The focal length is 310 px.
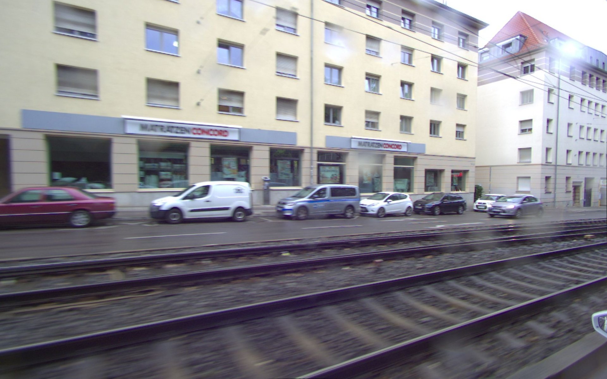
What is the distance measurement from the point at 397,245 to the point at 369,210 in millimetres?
11368

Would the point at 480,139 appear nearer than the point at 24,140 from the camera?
No

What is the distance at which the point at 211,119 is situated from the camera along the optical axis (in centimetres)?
1816

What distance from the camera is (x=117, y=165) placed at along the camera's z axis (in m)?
15.8

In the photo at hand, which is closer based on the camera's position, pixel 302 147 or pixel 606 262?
pixel 606 262

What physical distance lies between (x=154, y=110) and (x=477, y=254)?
53.5ft

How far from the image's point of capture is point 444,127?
28997 millimetres

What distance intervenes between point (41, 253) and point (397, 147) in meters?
23.3

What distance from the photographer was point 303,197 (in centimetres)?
1578

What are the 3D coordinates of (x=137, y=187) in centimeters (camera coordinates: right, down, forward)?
(-883, -22, 1636)

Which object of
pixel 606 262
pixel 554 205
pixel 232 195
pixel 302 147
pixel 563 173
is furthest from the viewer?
pixel 563 173

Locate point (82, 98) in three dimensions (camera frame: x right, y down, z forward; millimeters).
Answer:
(-10779, -4345, 15043)

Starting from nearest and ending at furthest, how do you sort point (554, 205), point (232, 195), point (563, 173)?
1. point (232, 195)
2. point (554, 205)
3. point (563, 173)

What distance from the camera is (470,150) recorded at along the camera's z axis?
102 feet

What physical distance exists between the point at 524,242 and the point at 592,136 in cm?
4361

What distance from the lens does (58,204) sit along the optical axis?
10.8 metres

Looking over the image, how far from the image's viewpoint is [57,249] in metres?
10.7

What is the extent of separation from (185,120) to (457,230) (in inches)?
576

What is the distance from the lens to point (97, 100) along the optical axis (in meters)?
15.4

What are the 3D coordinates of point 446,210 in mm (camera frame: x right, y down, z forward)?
(10183, 1309, 22529)

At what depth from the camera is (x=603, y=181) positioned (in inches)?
1524

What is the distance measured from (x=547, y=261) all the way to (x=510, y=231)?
528 centimetres
